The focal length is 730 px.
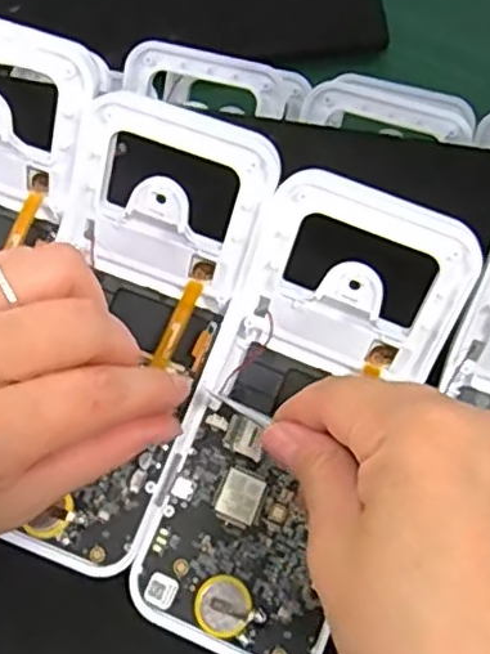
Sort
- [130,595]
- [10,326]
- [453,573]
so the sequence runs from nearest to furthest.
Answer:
[453,573]
[10,326]
[130,595]

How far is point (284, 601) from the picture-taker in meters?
0.270

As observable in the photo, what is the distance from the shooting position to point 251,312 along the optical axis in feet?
0.960

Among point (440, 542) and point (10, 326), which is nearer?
point (440, 542)

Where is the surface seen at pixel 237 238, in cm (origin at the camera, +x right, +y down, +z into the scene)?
(-0.3, -3.4, 28.1)

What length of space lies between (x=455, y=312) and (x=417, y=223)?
37mm

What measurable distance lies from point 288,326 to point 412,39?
0.253 meters

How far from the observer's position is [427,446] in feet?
0.630

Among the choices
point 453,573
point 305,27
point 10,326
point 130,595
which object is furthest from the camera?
point 305,27

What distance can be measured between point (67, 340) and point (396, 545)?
0.353 feet

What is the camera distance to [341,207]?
262 millimetres

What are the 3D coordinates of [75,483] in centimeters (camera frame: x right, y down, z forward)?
(-5.6, 5.1, 24.5)

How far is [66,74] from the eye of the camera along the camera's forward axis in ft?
0.886

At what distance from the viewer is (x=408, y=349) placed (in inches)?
10.99

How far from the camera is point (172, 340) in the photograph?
0.289 metres

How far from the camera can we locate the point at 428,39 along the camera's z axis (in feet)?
1.465

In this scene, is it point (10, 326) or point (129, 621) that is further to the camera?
point (129, 621)

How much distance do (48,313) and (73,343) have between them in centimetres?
1.2

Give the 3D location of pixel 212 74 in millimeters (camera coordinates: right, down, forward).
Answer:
(-15, -117, 332)

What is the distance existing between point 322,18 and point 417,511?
354 mm

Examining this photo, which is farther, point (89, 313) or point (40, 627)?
point (40, 627)

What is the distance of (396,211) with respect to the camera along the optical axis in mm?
260

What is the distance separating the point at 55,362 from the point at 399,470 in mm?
101
